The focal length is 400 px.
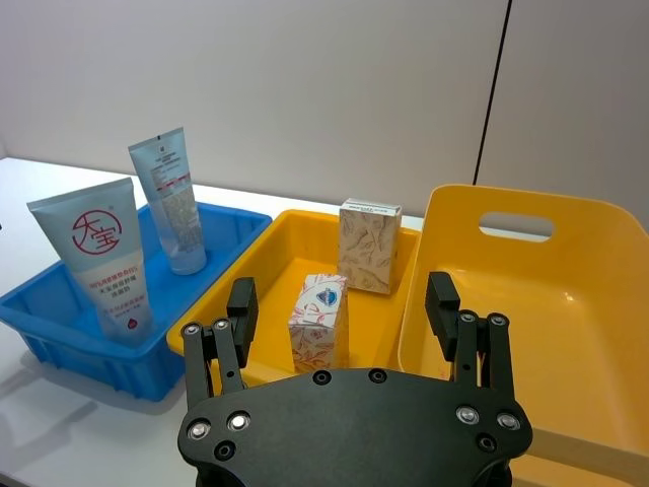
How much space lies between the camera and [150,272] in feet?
1.505

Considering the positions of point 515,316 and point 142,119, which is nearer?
point 515,316

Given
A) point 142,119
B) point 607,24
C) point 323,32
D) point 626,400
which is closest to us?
point 626,400

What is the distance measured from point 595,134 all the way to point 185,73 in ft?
1.701

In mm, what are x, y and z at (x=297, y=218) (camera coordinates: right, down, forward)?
(-32, -28, 447)

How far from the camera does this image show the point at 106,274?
308 millimetres

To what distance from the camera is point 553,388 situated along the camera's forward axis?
31.3cm

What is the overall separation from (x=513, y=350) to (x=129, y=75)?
62.0 cm

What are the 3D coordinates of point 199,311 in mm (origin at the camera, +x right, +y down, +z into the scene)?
(-106, 58, 333)

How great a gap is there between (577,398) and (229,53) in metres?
0.531

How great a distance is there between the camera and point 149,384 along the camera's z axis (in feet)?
1.029

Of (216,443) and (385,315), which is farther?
(385,315)

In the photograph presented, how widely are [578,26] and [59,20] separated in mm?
673

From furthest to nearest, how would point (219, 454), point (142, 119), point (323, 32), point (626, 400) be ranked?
1. point (142, 119)
2. point (323, 32)
3. point (626, 400)
4. point (219, 454)

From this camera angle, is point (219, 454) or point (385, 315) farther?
point (385, 315)

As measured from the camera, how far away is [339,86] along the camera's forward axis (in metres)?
0.491

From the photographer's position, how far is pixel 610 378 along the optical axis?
12.30 inches

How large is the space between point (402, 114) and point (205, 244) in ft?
0.937

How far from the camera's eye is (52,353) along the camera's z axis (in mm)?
336

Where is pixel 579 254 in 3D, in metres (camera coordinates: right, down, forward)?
(0.242, 0.010, 0.378)

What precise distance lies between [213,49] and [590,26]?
0.429 metres

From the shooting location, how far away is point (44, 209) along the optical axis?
26.8cm

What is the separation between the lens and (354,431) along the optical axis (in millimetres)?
104
